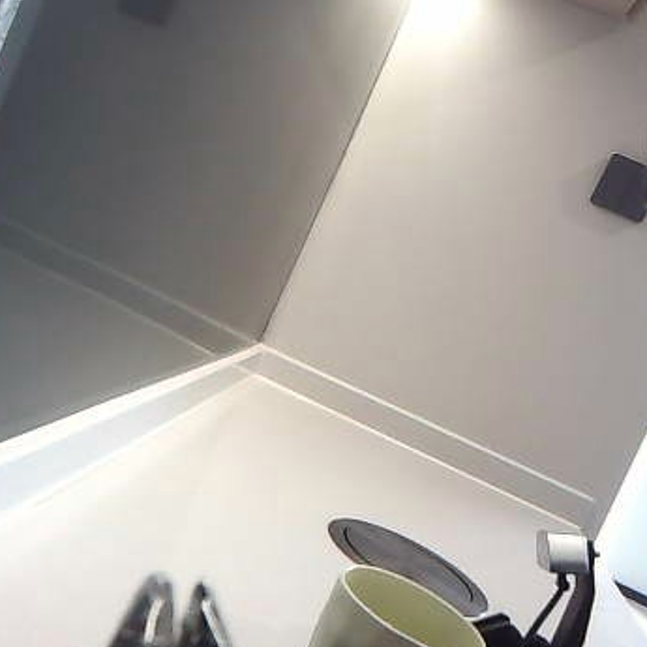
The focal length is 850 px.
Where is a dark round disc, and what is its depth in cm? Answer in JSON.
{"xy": [374, 546], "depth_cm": 84.3}
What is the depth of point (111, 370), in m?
0.759
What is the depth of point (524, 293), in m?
1.346
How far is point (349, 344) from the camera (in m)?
1.404
